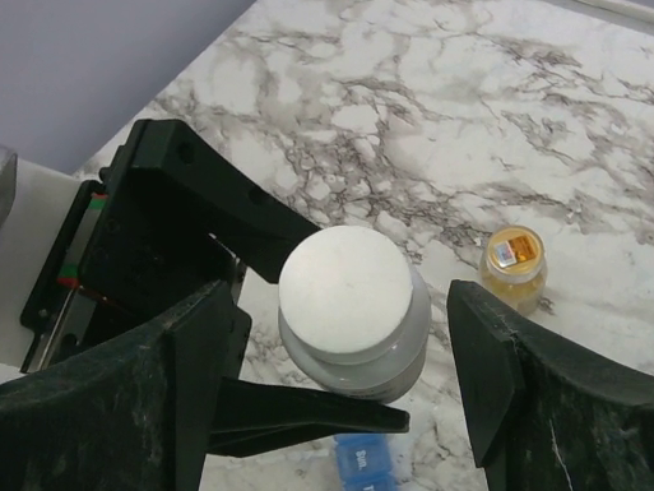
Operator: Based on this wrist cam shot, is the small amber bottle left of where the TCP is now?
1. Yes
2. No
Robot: 2.
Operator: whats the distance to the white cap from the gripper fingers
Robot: 8 mm
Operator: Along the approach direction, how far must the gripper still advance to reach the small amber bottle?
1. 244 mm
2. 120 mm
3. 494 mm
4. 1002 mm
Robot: 2.
